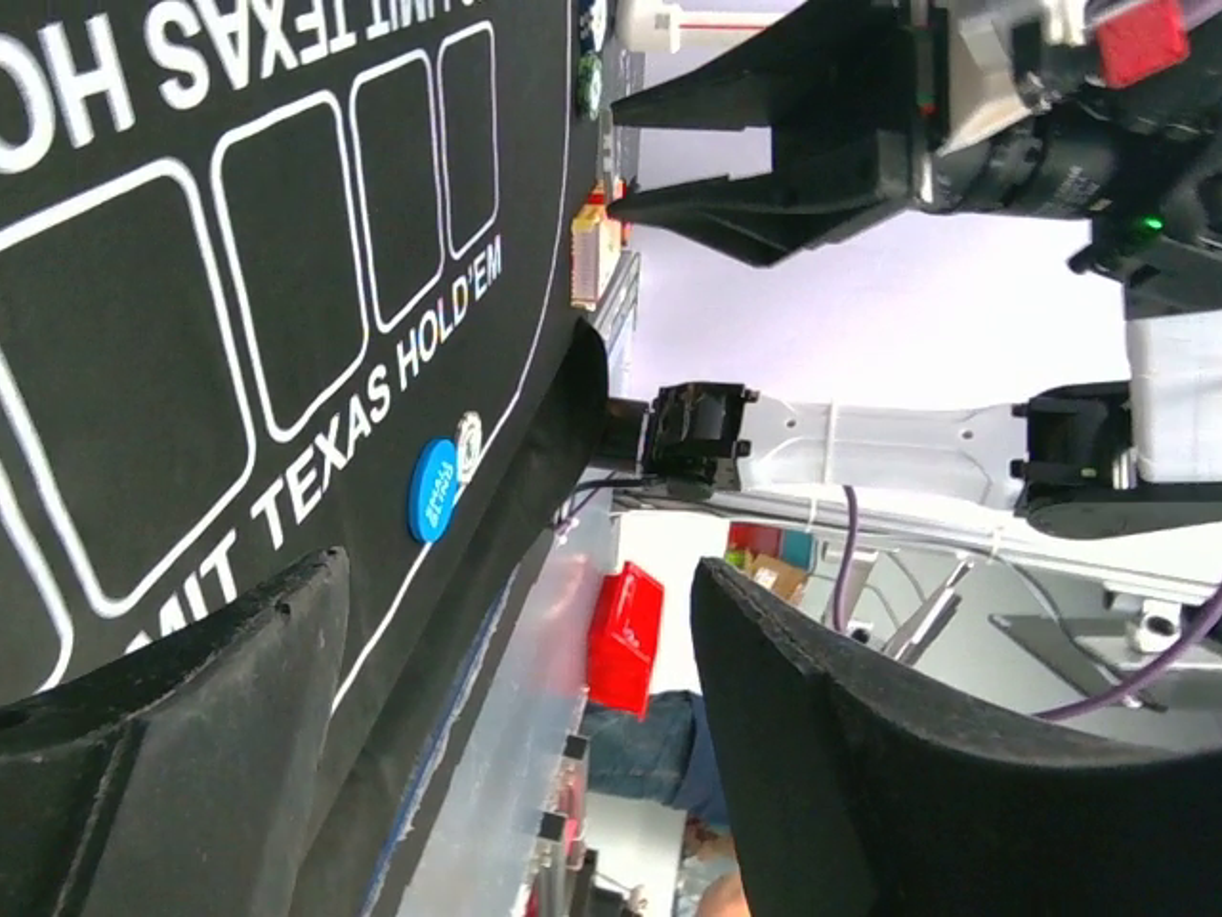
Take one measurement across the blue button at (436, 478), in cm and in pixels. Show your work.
Physical span ~ 5.0 cm
Opposite edges: (420, 542), (446, 440)
Span in the image = sqrt((446 - 420)**2 + (542 - 440)**2) = 105 px
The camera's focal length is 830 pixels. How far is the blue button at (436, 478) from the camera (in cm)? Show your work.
Depth = focal length * physical span / span in the image = 830 * 5.0 / 105 = 39.5 cm
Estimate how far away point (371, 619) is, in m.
0.355
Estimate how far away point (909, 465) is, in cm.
59.0
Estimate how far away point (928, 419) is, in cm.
58.9
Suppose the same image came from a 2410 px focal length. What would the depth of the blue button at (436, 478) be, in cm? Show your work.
Depth = focal length * physical span / span in the image = 2410 * 5.0 / 105 = 114.8 cm
